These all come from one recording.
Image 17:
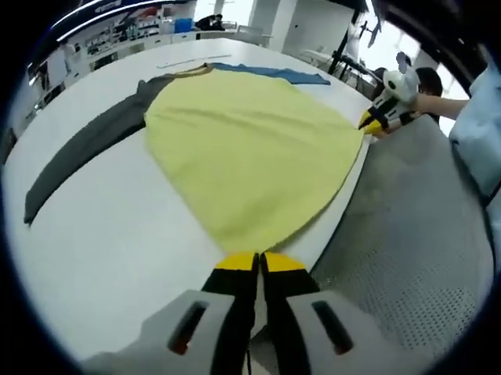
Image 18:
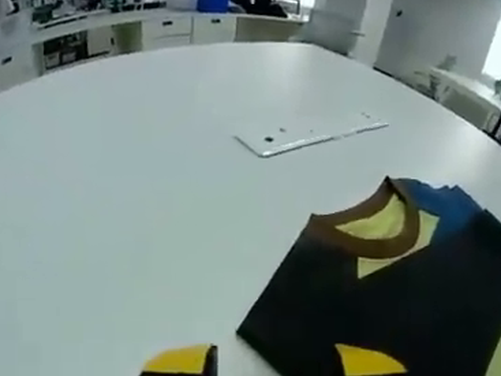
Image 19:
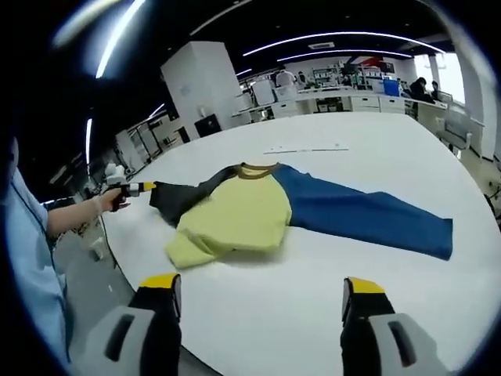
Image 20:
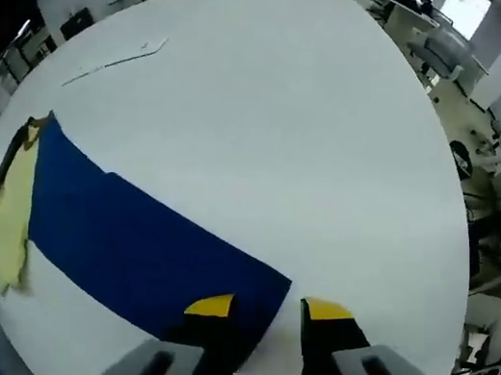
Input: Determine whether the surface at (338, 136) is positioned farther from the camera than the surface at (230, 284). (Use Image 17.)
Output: Yes.
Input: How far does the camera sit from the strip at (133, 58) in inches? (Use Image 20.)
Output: The picture puts the strip at (133, 58) at a depth of 9.4 inches.
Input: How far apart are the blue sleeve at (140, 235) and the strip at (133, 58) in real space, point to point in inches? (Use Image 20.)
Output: The Euclidean distance from the blue sleeve at (140, 235) to the strip at (133, 58) measures 11.4 inches.
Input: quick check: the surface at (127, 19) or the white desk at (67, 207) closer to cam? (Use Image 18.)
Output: Depth-wise, of the surface at (127, 19) and the white desk at (67, 207), the nearer is the white desk at (67, 207).
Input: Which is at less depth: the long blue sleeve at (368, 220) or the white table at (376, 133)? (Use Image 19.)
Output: In the comparison between the long blue sleeve at (368, 220) and the white table at (376, 133), the closer to the camera is the long blue sleeve.
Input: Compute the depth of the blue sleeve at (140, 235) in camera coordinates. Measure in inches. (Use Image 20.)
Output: The blue sleeve at (140, 235) lies at roughly 5.2 inches from the camera.
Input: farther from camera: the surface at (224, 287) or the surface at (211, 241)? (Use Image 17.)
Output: Of the surface at (224, 287) and the surface at (211, 241), the one with the larger depth is the surface at (211, 241).
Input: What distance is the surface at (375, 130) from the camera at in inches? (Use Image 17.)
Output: From the lens, the surface at (375, 130) is about 11.0 inches away.
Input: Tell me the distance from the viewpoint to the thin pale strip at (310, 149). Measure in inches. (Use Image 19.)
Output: The distance from the camera to the thin pale strip at (310, 149) is 19.4 inches.
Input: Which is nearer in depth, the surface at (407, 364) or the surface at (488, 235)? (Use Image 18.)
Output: In the depth comparison of the surface at (407, 364) and the surface at (488, 235), the closer one is the surface at (407, 364).
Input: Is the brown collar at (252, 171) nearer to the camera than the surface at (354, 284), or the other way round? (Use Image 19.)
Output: When the surface at (354, 284) and the brown collar at (252, 171) are compared by distance to the camera, the closer is the surface at (354, 284).
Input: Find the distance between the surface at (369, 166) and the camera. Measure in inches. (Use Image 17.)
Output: The depth of the surface at (369, 166) is 9.2 inches.
